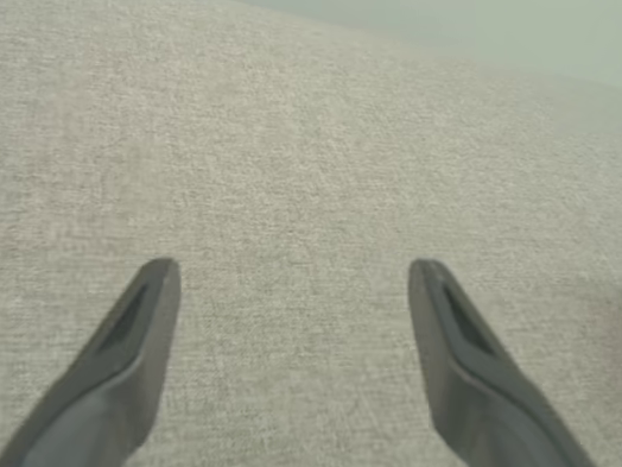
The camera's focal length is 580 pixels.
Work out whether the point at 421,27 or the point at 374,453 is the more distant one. The point at 421,27
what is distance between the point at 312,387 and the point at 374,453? 2.4 cm
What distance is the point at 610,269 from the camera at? 26.8 cm
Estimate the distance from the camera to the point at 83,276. 16.4 cm
